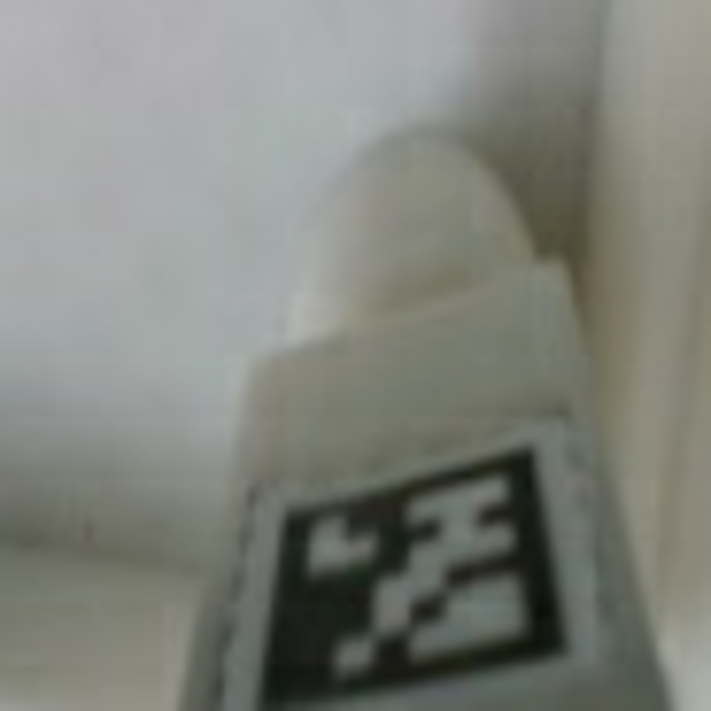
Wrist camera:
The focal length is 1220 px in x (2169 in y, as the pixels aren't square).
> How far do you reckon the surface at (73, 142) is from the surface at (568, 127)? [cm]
About 6.0 cm.
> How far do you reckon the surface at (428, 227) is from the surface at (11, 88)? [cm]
About 5.1 cm.
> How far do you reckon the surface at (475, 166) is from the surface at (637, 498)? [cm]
About 3.0 cm.
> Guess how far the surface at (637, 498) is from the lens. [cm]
About 13.1 cm.
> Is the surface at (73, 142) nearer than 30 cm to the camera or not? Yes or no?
Yes.
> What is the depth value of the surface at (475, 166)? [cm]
About 14.5 cm.
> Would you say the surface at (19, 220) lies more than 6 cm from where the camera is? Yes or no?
Yes.
